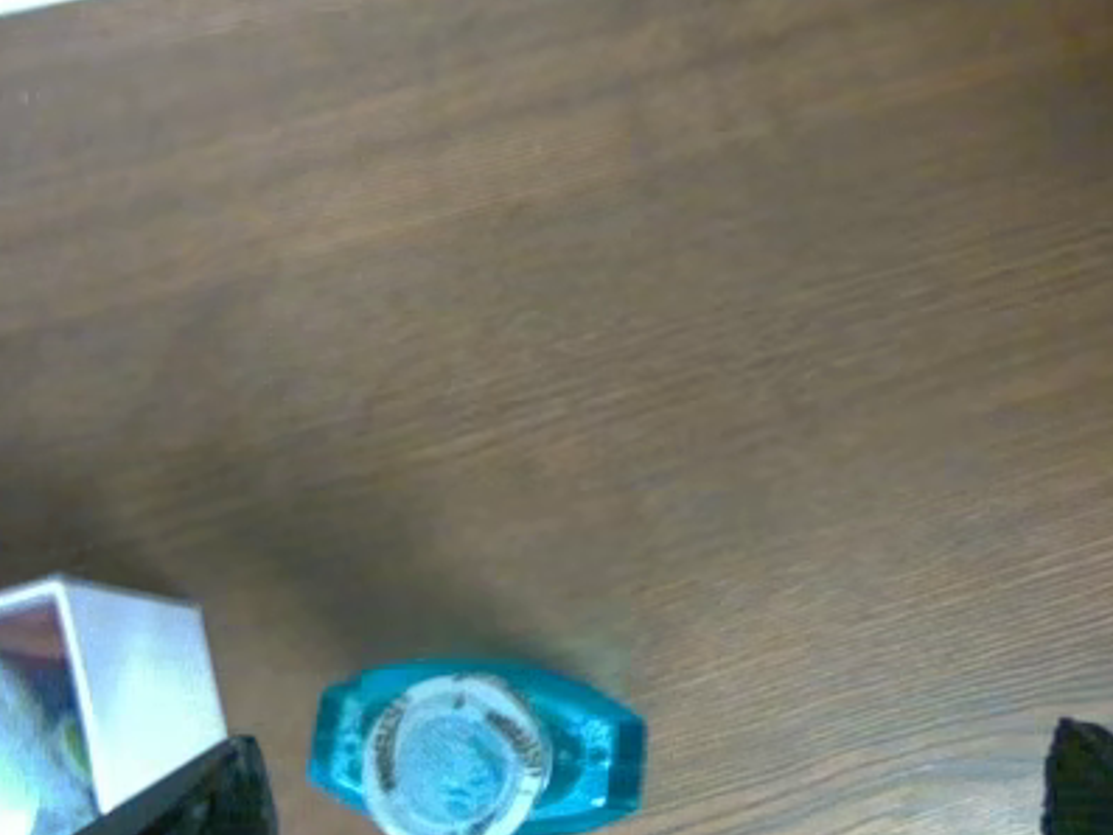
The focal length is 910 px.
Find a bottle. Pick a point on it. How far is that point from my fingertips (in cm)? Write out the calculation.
Where the fingertips would meet: pixel (621, 788), depth: about 9.5 cm
Bottle: pixel (483, 755), depth: about 15.8 cm
Ahead = object depth - fingertip depth = 15.8 - 9.5 = 6.3 cm
Right of the fingertips: about -2.4 cm
Down from the fingertips: about 1.8 cm
Straight-line distance = sqrt(ahead^2 + right^2 + down^2) = sqrt(6.3^2 + (-2.4)^2 + 1.8^2) = 7.0 cm
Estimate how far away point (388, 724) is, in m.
0.159
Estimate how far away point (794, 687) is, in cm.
33.6
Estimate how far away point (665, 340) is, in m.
0.367
